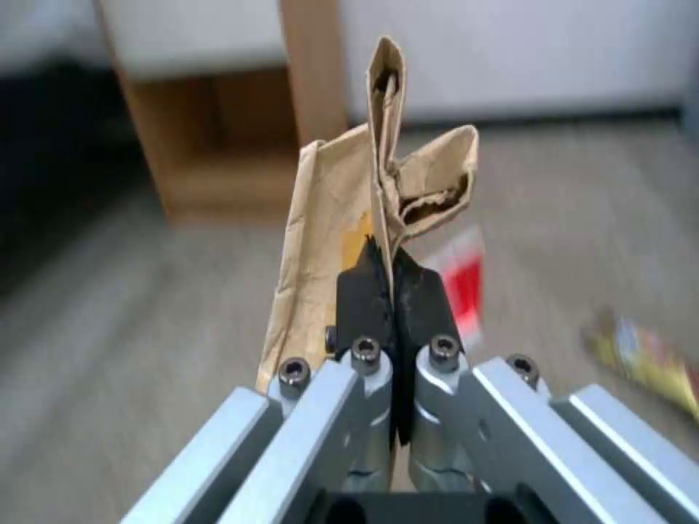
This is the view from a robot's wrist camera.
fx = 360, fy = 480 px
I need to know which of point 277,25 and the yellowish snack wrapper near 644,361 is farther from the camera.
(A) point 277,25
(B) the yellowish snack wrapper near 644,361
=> (A) point 277,25
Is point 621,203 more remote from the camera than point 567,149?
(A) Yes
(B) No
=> (B) No
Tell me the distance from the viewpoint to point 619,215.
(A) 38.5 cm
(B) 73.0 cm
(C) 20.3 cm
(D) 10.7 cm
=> (B) 73.0 cm
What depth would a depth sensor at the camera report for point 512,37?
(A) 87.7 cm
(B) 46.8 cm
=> (A) 87.7 cm
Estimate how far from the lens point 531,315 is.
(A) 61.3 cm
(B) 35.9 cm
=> (A) 61.3 cm
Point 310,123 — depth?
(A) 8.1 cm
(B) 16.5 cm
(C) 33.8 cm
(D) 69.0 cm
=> (D) 69.0 cm
